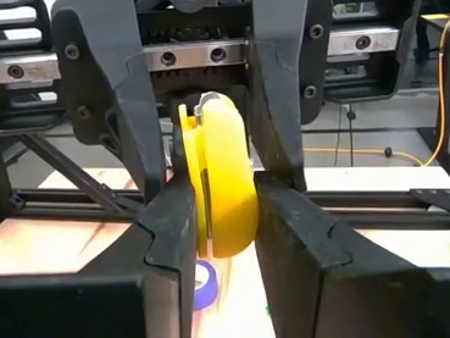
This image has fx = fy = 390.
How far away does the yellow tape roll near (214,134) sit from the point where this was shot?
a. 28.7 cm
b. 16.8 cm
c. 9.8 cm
c. 9.8 cm

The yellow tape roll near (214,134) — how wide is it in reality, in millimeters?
15 mm

